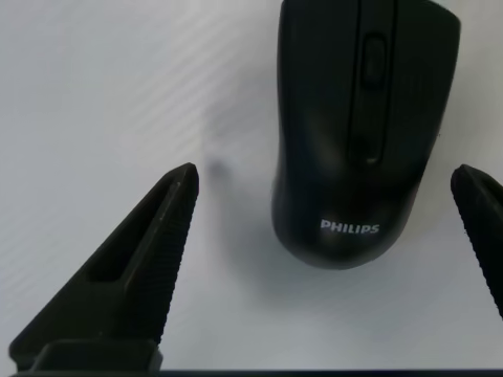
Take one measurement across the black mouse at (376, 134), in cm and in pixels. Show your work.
Real size ≈ 5.1 cm
Edge pixels: (280, 131), (436, 136)
Size in the image = sqrt((436 - 280)^2 + (136 - 131)^2) = 156 px
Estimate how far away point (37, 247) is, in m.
0.15
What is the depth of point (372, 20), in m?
0.10
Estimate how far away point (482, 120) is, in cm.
13.8
